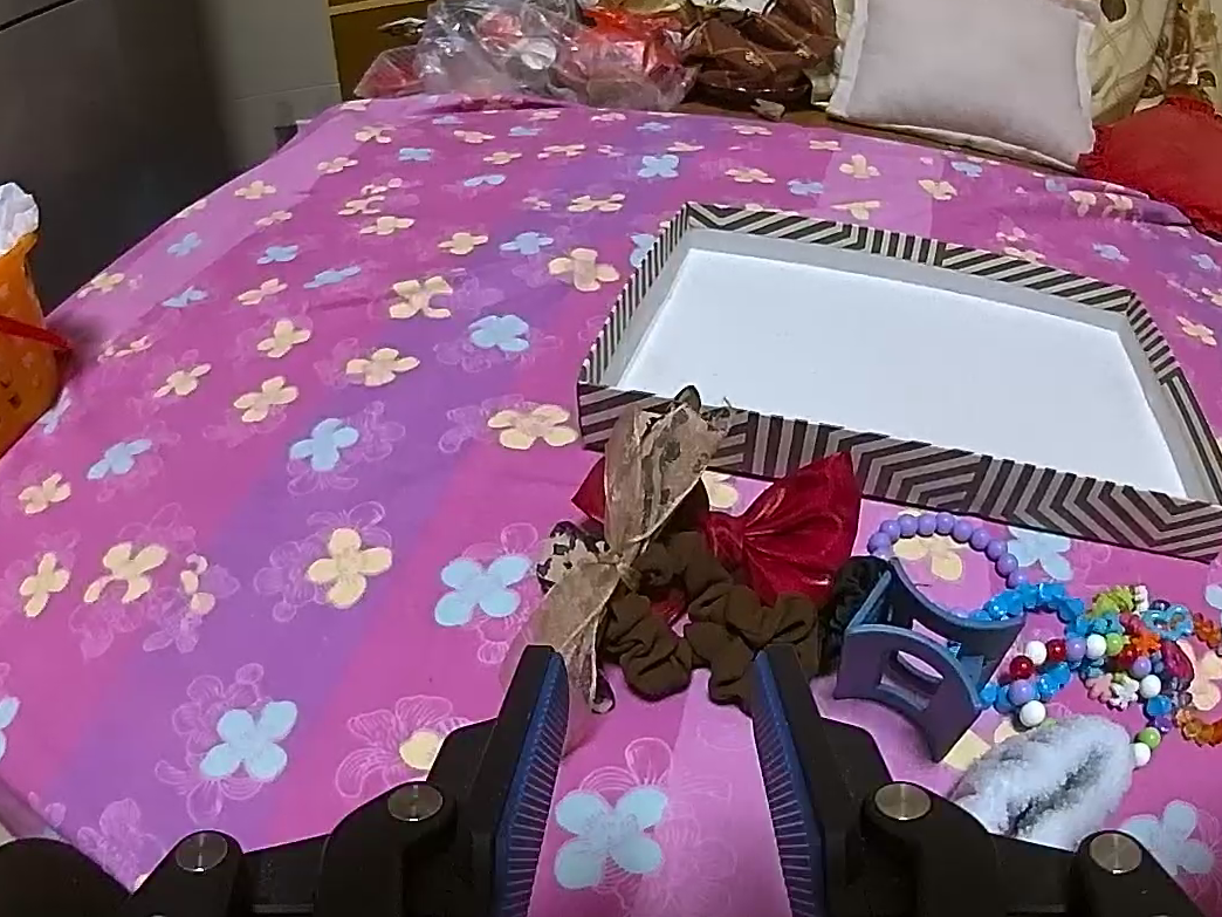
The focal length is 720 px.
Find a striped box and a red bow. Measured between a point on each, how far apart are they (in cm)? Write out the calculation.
Striped box: pixel (918, 473), depth: about 29.8 cm
Red bow: pixel (794, 536), depth: about 27.1 cm
Difference across the image: about 6.5 cm
Depth difference = 29.8 - 27.1 = 2.7 cm
Distance = sqrt(difference across the image^2 + depth difference^2) = sqrt(6.5^2 + 2.7^2) = 7.0 cm
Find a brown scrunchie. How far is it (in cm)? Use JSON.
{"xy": [729, 627], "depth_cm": 24.1}
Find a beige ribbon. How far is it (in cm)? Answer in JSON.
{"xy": [658, 458], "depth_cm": 24.7}
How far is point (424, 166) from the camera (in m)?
0.641
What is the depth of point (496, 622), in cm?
26.9
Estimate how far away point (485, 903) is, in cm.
6.5
